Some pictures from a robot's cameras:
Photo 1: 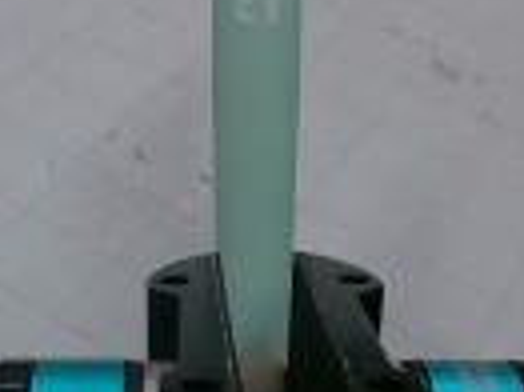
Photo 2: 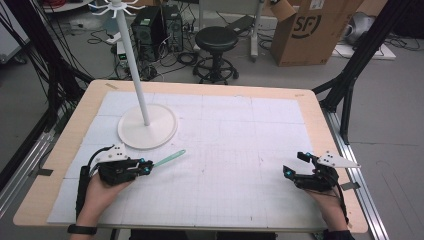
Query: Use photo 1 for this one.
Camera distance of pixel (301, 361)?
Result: 3.7 in
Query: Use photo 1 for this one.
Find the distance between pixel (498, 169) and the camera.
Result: 8.7 in
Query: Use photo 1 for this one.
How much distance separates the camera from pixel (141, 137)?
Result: 8.2 in
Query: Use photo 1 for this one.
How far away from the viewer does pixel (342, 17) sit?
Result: 10.2 in
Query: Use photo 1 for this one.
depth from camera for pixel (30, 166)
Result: 7.6 in
